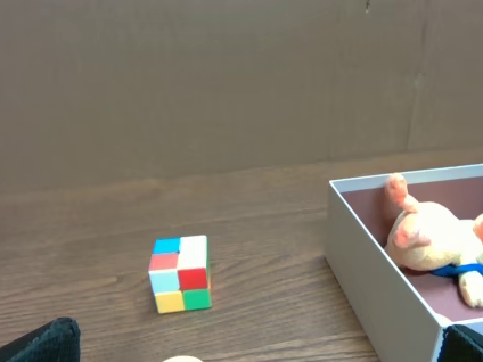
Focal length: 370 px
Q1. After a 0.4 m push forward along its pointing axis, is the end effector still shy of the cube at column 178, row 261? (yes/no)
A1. No.

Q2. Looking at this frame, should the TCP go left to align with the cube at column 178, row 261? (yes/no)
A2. Yes.

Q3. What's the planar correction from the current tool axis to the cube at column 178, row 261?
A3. Left: 0.073 m / down: 0.114 m.

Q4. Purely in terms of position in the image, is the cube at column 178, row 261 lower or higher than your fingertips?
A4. Higher.

